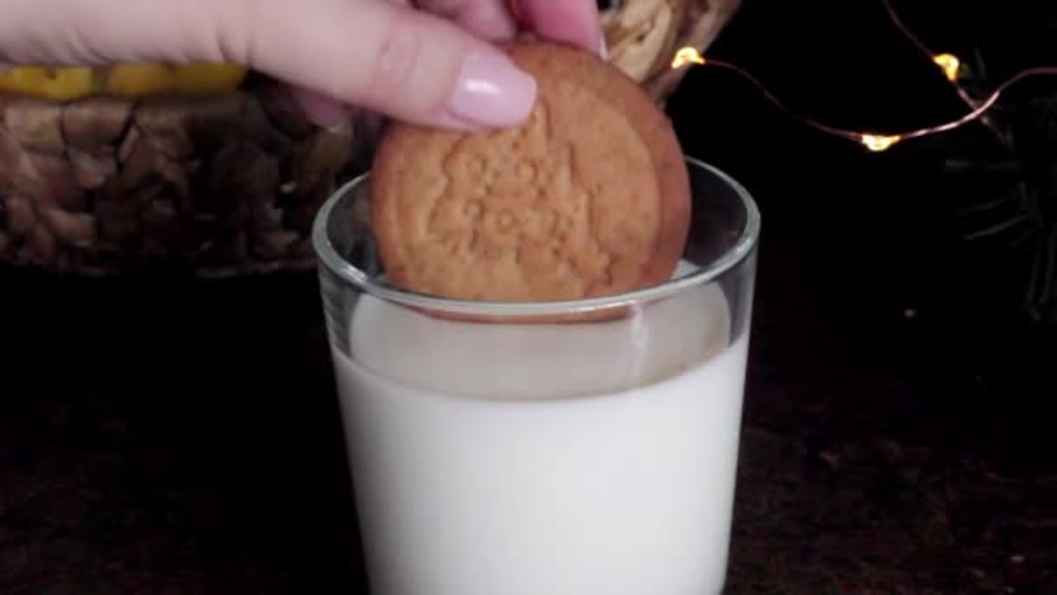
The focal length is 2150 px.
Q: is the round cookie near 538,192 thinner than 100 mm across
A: Yes.
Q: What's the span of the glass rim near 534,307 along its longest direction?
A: Around 80 mm.
